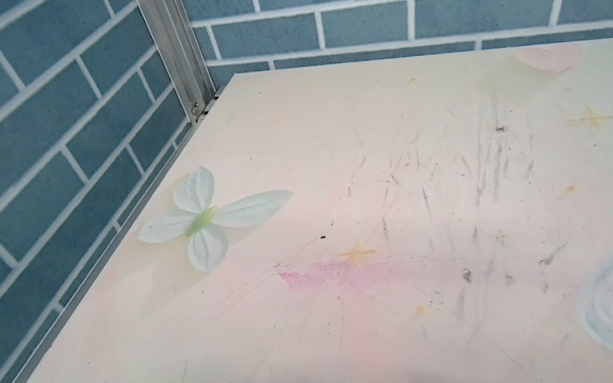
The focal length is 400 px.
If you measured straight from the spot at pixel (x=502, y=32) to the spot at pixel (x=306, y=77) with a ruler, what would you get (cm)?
18.9 cm.
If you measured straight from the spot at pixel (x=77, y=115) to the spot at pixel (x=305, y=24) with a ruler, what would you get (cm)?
23.2 cm.
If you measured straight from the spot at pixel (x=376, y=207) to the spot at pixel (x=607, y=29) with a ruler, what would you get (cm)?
27.3 cm.
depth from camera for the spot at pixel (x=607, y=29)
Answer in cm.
35.7 cm.
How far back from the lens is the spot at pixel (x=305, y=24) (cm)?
43.3 cm.
